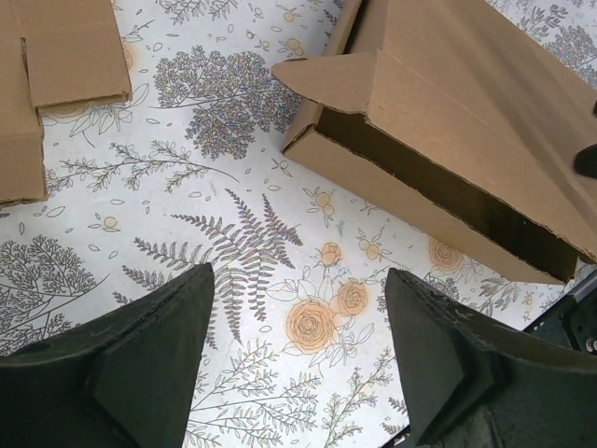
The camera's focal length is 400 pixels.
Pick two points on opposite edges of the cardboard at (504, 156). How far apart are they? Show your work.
True size: about 16.8 cm
Edge pixels: (454, 247), (558, 60)
Size in the image = sqrt((558 - 454)^2 + (247 - 60)^2) = 214 px
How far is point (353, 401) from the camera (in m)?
0.310
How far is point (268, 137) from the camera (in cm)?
31.2
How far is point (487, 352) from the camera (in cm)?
7.3
